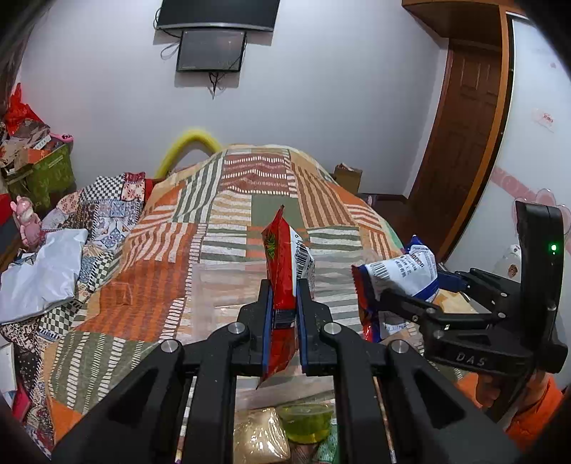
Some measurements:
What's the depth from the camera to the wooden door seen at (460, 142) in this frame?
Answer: Somewhere near 1.412 m.
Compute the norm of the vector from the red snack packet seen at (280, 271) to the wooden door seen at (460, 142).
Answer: Around 2.217 m.
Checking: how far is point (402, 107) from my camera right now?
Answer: It's roughly 1.568 m from the lens.
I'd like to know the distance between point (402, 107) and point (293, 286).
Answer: It comes to 2.134 m.
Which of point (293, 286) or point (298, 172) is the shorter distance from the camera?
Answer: The nearer one is point (293, 286).
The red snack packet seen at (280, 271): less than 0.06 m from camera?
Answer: No.
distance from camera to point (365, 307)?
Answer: Around 0.167 m.
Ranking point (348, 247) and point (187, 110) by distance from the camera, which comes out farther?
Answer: Looks like point (187, 110).
